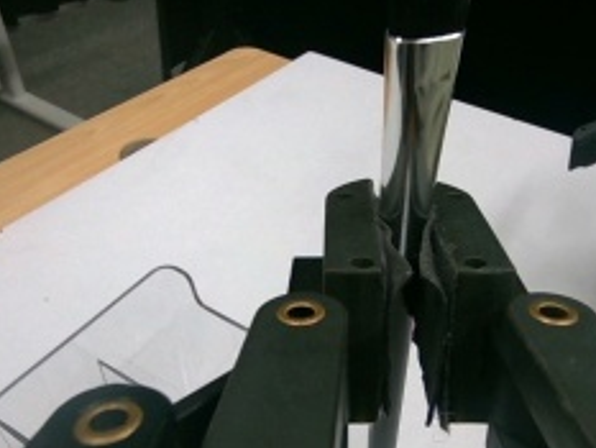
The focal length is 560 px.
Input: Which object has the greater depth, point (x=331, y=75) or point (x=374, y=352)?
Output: point (x=331, y=75)
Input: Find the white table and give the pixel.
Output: (x=236, y=162)
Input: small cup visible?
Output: No
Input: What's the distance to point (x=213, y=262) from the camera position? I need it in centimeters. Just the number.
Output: 39.2
